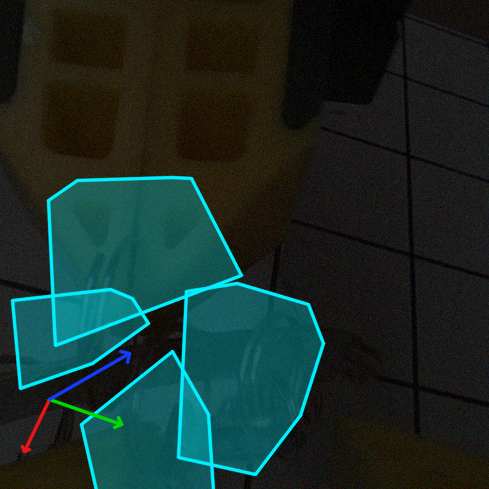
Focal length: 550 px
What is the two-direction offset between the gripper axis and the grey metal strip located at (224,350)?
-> 0.004 meters to the left / 0.011 meters up
